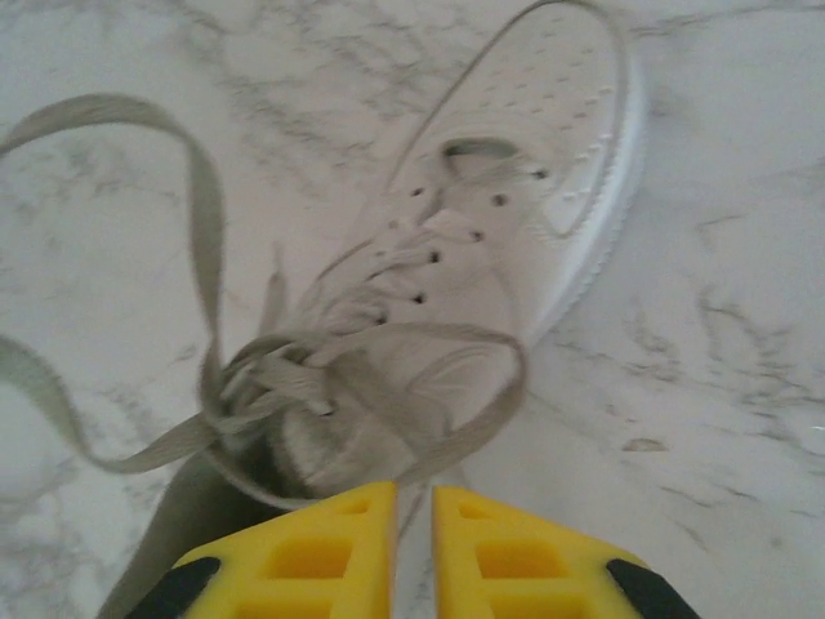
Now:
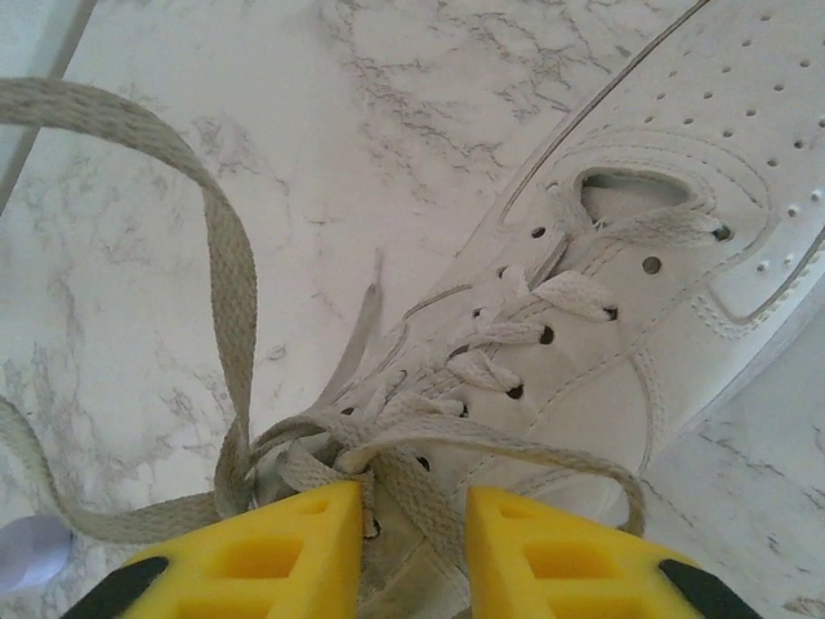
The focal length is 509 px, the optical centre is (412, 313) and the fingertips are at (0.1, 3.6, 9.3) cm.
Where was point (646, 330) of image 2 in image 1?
[502, 247]
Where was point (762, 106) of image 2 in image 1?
[555, 91]
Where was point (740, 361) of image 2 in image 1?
[569, 269]
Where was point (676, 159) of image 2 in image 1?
[506, 128]
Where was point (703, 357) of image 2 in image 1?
[543, 265]
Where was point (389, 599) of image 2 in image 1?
[350, 460]
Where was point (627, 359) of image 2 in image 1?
[493, 268]
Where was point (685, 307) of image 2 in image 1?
[525, 228]
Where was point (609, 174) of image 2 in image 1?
[462, 144]
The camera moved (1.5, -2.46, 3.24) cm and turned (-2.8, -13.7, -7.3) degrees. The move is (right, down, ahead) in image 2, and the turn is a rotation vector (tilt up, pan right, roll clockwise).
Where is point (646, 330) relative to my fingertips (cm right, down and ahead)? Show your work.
Match in image 1: (502, 247)
Lens distortion: small
Without the rotation = (502, 247) rotated by (2.8, 13.7, 7.3) degrees = (647, 237)
Disparity in y = 237 - 330 = -93 px
Pixels from centre = 237 - 313 = -76 px
Depth = (focal length · move down - pixels from centre · move ahead) / disparity = (509 · (-2.46) - (-76) · 3.24) / (-93) = (-1252.14 - (-246.24)) / (-93) = -1005.9 / (-93) = 10.8 cm
Right of the camera = (x - centre x) · depth / focal length = (646 - 412) · 10.8 / 509 = 5.0 cm
Down from the camera = (y - centre y) · depth / focal length = (330 - 313) · 10.8 / 509 = 0.4 cm
Offset = (right, down, depth) - fingertips = (5.0, 0.4, 10.8) - (0.1, 3.6, 9.3) = (4.9, -3.2, 1.5) cm
Between the fingers? no
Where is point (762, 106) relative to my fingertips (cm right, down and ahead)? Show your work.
Match in image 1: (555, 91)
Lens distortion: small
Without the rotation = (555, 91) rotated by (2.8, 13.7, 7.3) degrees = (738, 65)
Disparity in y = 65 - 106 = -41 px
Pixels from centre = 65 - 313 = -248 px
Depth = (focal length · move down - pixels from centre · move ahead) / disparity = (509 · (-2.46) - (-248) · 3.24) / (-41) = (-1252.14 - (-803.52)) / (-41) = -448.62 / (-41) = 10.9 cm
Right of the camera = (x - centre x) · depth / focal length = (762 - 412) · 10.9 / 509 = 7.5 cm
Down from the camera = (y - centre y) · depth / focal length = (106 - 313) · 10.9 / 509 = -4.4 cm
Offset = (right, down, depth) - fingertips = (7.5, -4.4, 10.9) - (0.1, 3.6, 9.3) = (7.4, -8.0, 1.6) cm
Between the fingers? no
